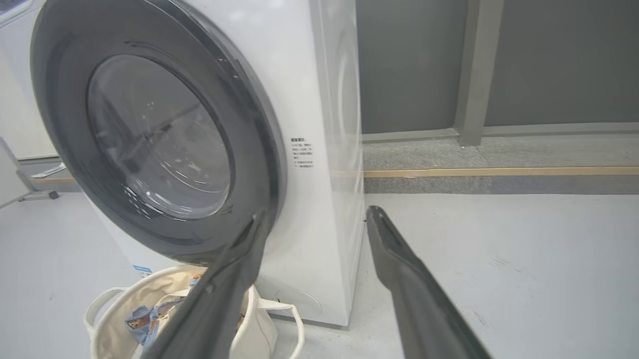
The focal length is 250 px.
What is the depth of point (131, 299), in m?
0.514
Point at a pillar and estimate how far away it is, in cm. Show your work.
Location: (471, 70)
Endpoints: (462, 70), (492, 74)
Size in the image = √((492 - 462)² + (74 - 70)²) = 30 px
Physical size ≈ 11.5 cm
Depth = focal length × physical size / size in the image = 250 × 11.5 / 30 = 95.8 cm
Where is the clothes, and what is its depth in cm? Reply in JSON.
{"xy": [139, 318], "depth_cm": 49.4}
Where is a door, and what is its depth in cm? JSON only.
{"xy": [64, 124], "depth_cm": 45.2}
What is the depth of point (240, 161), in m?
0.377
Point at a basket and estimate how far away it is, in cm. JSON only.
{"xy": [113, 331], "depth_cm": 45.6}
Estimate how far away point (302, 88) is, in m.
0.330
